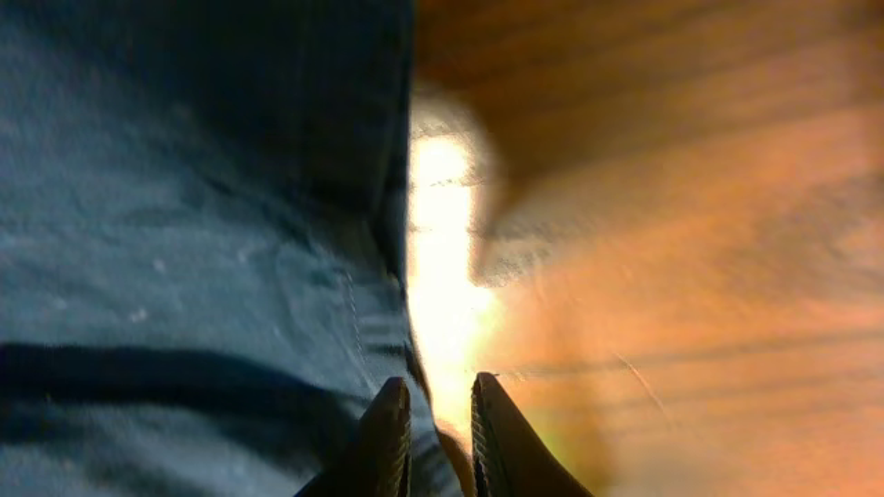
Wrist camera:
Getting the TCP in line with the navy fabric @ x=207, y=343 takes 0.059 metres left and 0.001 metres up.
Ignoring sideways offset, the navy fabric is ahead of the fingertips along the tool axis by 0.021 metres.
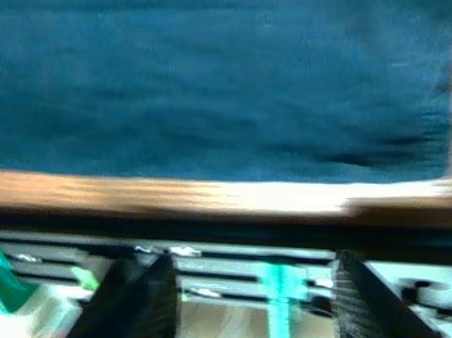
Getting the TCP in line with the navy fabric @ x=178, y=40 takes 0.036 metres left and 0.030 metres up.
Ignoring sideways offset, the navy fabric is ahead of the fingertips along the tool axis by 0.121 metres.
